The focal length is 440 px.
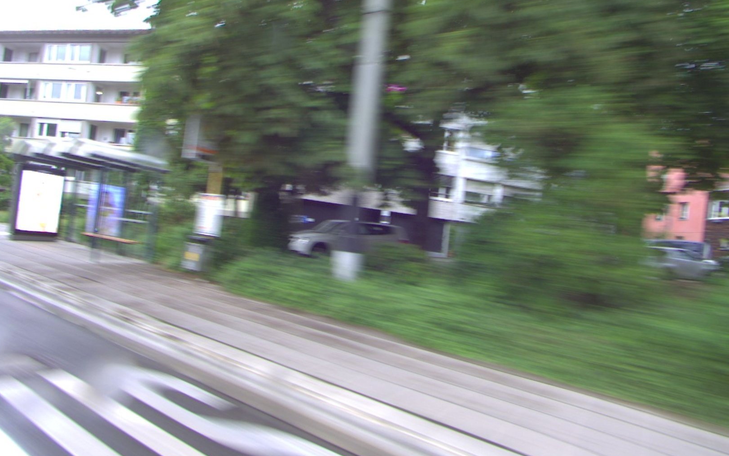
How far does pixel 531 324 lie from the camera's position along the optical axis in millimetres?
6319

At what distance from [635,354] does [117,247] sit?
12852mm

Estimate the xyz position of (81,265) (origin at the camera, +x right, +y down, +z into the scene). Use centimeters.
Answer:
(-618, 79, 967)

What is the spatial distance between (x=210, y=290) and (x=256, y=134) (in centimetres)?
329

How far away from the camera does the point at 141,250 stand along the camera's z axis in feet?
39.8

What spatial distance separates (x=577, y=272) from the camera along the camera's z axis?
6.10m

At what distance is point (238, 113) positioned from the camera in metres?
8.26

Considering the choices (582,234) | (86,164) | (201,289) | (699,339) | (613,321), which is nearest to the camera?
(699,339)

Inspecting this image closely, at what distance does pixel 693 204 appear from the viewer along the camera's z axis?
4420 cm

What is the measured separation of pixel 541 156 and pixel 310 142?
4656 mm

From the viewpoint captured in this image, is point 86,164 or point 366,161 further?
point 86,164

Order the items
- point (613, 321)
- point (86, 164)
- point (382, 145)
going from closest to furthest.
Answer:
point (613, 321) < point (382, 145) < point (86, 164)

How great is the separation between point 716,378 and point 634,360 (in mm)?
791

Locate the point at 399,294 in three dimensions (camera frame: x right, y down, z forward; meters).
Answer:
(0.60, 1.10, 7.69)

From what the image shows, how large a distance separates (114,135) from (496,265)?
3439 centimetres

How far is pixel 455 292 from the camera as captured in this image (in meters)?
7.75

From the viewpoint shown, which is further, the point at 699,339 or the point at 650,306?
the point at 650,306

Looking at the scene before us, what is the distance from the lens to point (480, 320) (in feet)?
20.8

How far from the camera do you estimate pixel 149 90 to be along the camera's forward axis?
795 cm

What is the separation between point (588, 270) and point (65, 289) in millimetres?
7951

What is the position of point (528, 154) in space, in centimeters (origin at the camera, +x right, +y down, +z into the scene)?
(276, -119, 747)

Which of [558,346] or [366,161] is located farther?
[366,161]

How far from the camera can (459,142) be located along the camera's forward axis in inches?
286
